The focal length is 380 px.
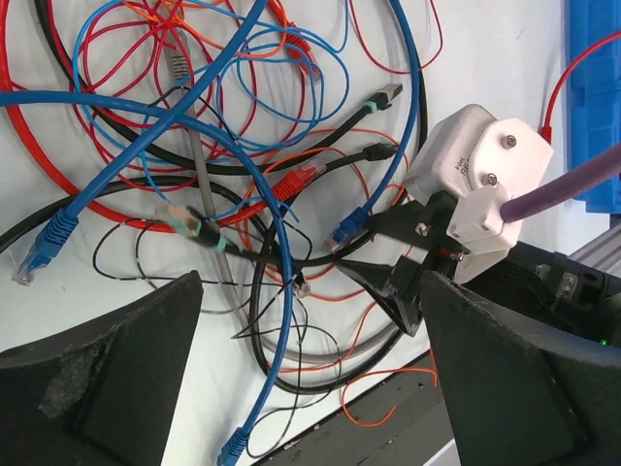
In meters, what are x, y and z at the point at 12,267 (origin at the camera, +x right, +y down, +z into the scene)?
(-0.156, 0.016, 0.193)

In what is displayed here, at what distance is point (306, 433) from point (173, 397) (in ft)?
0.754

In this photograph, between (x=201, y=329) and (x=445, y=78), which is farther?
(x=445, y=78)

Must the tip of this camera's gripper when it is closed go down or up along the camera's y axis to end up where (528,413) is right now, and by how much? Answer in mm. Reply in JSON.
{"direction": "down", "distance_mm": 18}

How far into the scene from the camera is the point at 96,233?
213 millimetres

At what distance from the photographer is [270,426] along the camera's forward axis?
0.294 m

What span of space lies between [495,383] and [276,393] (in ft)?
0.768

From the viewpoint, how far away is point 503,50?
1.347 feet

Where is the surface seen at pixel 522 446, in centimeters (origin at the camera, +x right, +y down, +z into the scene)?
(4.3, 4.4, 7.8)

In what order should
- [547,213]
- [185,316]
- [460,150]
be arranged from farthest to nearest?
[547,213], [460,150], [185,316]

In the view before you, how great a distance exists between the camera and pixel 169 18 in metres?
0.210

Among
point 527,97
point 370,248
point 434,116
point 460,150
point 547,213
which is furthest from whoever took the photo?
point 547,213

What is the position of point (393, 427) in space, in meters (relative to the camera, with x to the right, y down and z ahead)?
(0.078, 0.189, 0.371)

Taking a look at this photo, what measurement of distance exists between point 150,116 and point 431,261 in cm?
17.1

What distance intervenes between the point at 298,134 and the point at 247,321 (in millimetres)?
138

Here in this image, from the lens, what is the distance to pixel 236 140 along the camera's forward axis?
25.2 centimetres

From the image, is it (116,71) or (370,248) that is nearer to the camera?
(116,71)

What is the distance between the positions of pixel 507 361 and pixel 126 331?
8.8 centimetres

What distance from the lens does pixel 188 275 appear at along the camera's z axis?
138mm

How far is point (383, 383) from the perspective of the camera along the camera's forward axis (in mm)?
360

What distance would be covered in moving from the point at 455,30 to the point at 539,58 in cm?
16.4

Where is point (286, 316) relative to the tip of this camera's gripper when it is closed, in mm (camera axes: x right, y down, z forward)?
(-17, 39, 119)

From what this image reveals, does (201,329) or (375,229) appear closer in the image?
(201,329)

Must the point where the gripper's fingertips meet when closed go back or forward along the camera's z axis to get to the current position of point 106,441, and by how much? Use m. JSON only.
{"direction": "back", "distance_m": 0.067}

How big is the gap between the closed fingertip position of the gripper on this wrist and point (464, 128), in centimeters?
9.2

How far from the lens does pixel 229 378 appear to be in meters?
0.270

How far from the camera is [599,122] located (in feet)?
1.561
